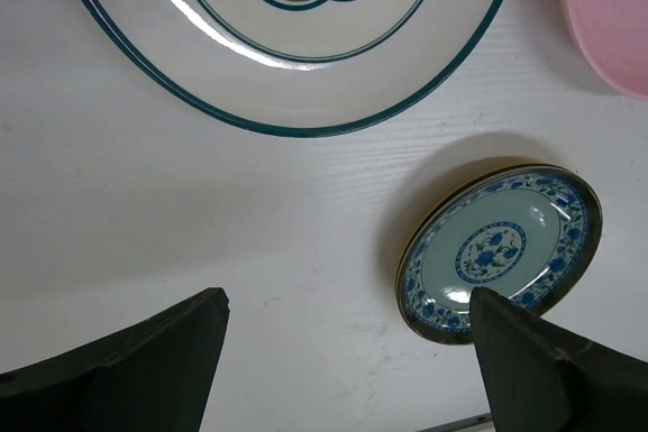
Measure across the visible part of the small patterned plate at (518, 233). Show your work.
True span ≈ 14.5 cm
Edges: (398, 292), (600, 209)
Apparent span = sqrt((600 - 398)^2 + (292 - 209)^2) = 218 px
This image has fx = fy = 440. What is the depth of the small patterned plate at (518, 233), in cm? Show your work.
Depth = focal length * true span / apparent span = 440 * 14.5 / 218 = 29.3 cm
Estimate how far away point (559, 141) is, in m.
0.276
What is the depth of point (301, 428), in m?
0.387
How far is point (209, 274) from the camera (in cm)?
26.6
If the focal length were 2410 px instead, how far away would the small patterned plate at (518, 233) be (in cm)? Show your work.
Depth = focal length * true span / apparent span = 2410 * 14.5 / 218 = 160.3 cm
